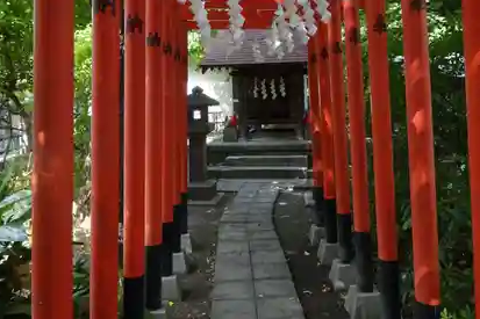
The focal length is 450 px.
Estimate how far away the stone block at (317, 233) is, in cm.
682.2
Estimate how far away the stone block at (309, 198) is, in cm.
908.2
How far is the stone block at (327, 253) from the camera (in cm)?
600.0
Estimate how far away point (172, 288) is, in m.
4.887
